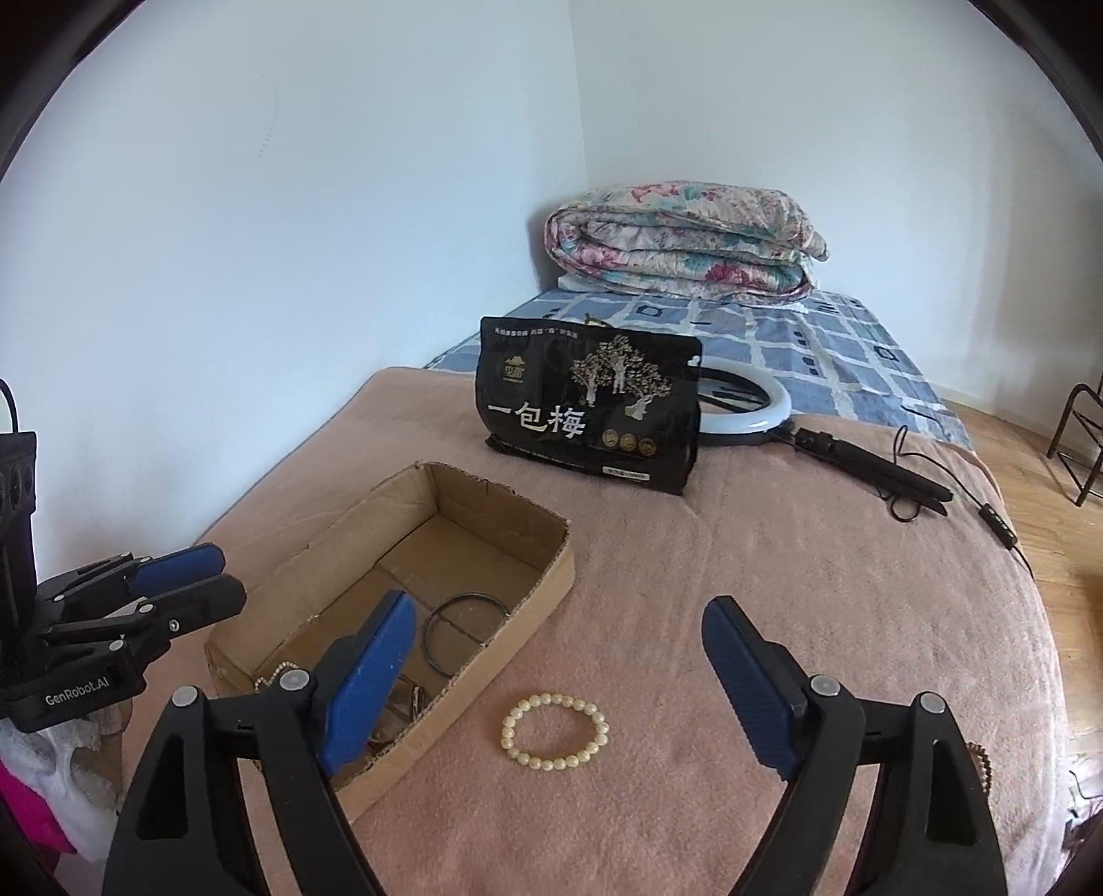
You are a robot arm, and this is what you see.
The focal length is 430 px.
1. Is the black snack bag at (590, 422) slimmer than 6 centimeters? Reply YES or NO.
NO
2. From the camera's point of view, does the open cardboard box at (545, 573) need to move closer or farther to get to the black snack bag at (590, 422)?
farther
3. Which way does the black snack bag at (590, 422) have to go in the picture to reach the open cardboard box at (545, 573)? Up or down?
down
